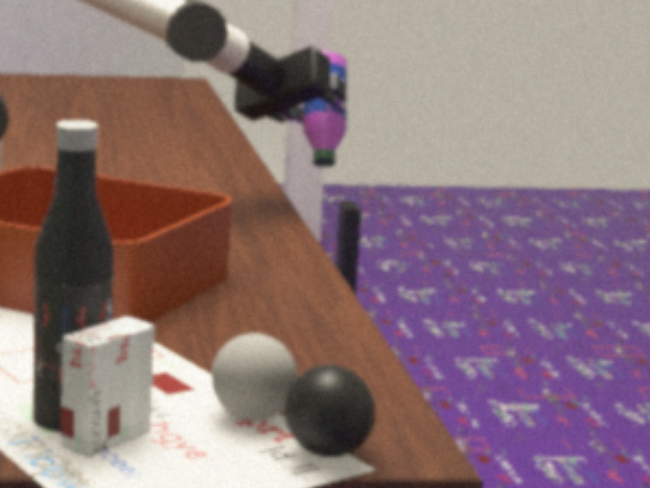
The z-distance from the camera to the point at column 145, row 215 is 1.49 metres.
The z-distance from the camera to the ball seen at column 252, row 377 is 1.05 metres.
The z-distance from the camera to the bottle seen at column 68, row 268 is 1.00 metres.
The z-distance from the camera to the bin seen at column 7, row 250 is 1.29 metres.
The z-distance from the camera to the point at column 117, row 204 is 1.50 metres.
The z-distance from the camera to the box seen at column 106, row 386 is 0.99 metres.
